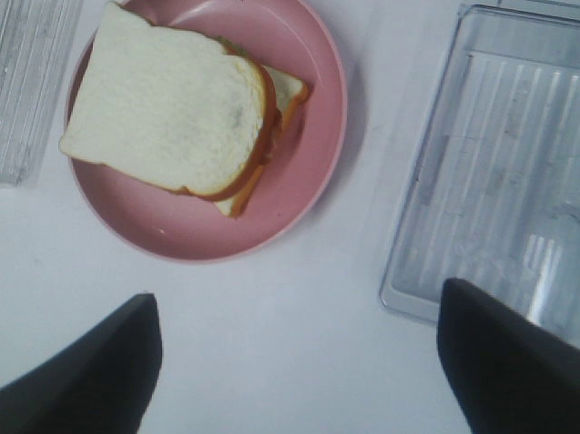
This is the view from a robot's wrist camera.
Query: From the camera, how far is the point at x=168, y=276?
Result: 348 mm.
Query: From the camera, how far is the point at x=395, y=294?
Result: 315 mm.
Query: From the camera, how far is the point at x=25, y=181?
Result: 375 mm.
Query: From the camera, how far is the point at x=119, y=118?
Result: 296 mm.
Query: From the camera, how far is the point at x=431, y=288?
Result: 311 mm.
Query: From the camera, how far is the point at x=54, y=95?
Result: 370 mm.
